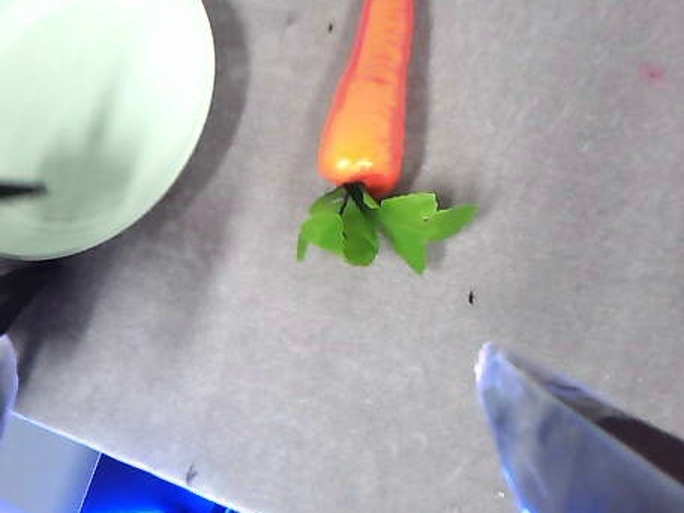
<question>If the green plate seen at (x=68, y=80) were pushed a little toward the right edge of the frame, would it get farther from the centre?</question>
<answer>No.</answer>
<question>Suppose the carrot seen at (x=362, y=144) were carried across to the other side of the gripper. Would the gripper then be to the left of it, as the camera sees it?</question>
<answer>No.</answer>
